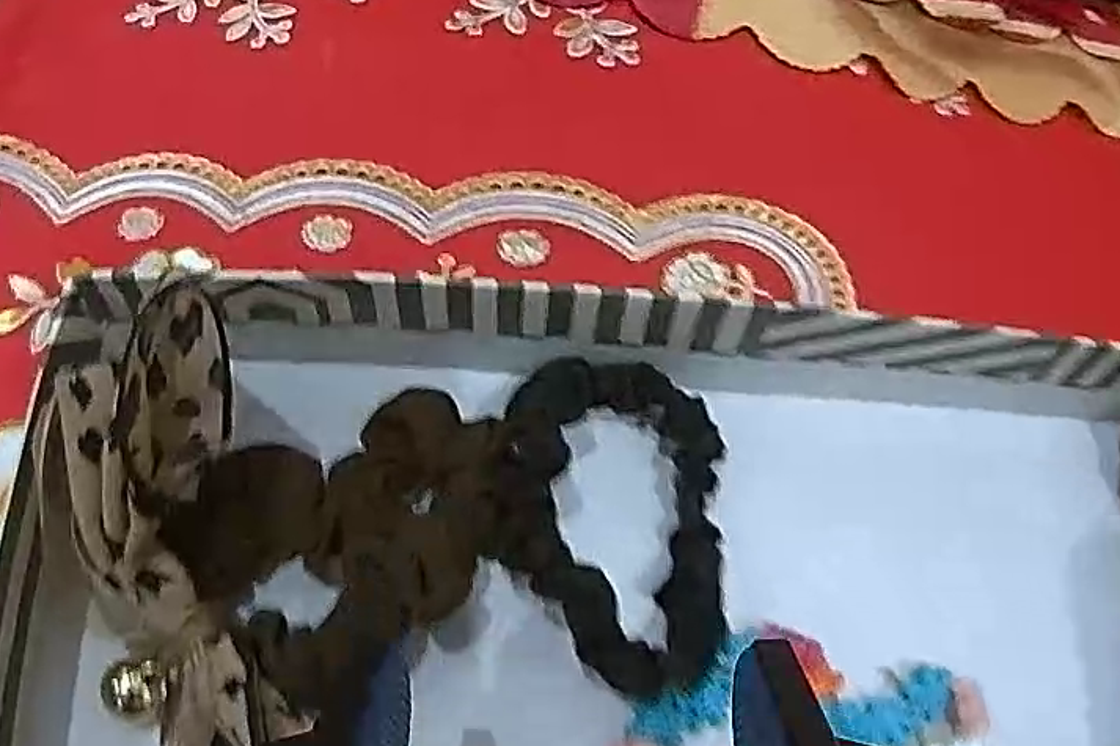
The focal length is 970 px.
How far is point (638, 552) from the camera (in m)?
0.206
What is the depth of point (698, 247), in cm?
24.1
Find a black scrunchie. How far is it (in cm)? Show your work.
Location: (564, 391)
Edge pixels: (499, 531), (713, 527)
Size in pixels = sqrt((713 - 499)**2 + (531 - 527)**2) = 214 px
Real size ~ 4.5 cm
Depth = focal length * real size / size in pixels = 970 * 4.5 / 214 = 20.4 cm
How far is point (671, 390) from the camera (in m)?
0.207
